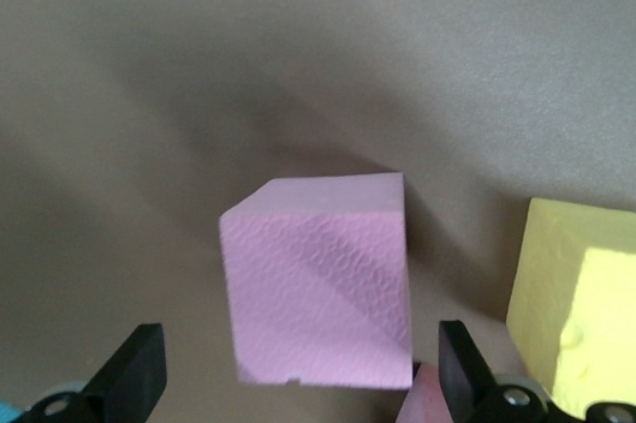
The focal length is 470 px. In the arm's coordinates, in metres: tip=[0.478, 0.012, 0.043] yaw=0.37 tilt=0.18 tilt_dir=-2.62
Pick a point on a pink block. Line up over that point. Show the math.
Pink block: at (320, 283)
Going straight down, the gripper lands at: (302, 327)
Error right in the image ≈ 0.011 m
Error up in the image ≈ 0.025 m
Image right, in the arm's axes = (cos(yaw), sin(yaw)) = (cos(0.37), sin(0.37)) = (0.932, 0.362)
Image up, in the arm's axes = (-sin(yaw), cos(yaw)) = (-0.362, 0.932)
Move = error right × image right + error up × image up = 0.011 × (0.932, 0.362) + 0.025 × (-0.362, 0.932) = (0.001, 0.027) m
Target = tip + move = (0.478, 0.012) + (0.001, 0.027) = (0.479, 0.039) m
Length of the move = √(0.001² + 0.027²) = 0.027 m
Lined up before the move (within 0.02 m)? 0.027 ≥ 0.02, so no
